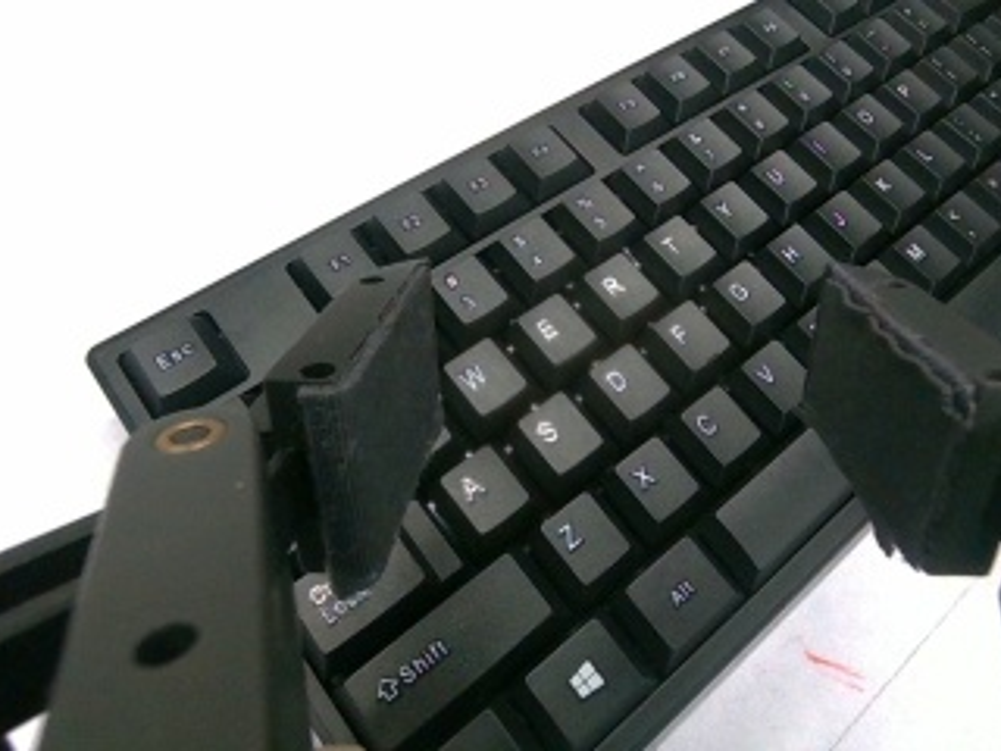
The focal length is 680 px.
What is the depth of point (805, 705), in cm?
13.7
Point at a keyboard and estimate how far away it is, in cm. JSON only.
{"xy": [961, 145], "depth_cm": 19.0}
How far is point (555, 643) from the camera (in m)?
0.125
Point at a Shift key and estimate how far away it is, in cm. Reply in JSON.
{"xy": [442, 661], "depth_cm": 11.8}
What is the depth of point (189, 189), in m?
0.176
